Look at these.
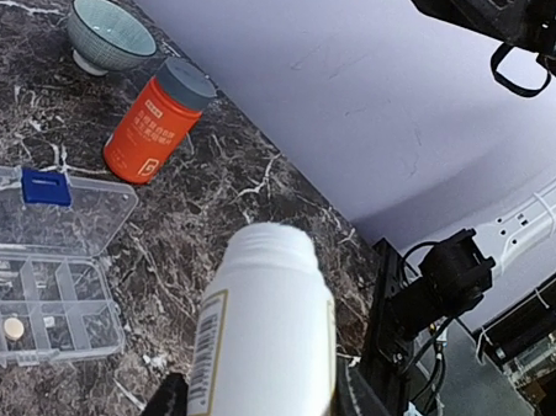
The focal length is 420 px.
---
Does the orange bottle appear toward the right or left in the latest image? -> left
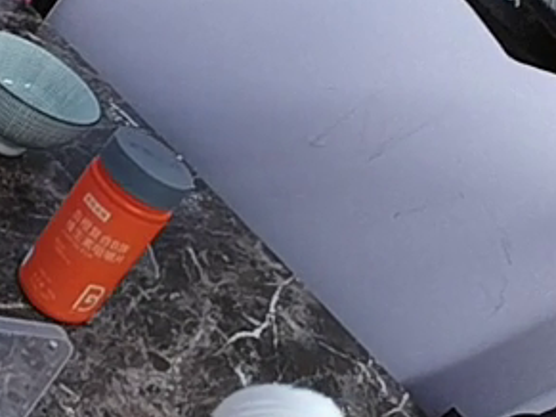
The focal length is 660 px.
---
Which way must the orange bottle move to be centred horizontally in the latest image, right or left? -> right
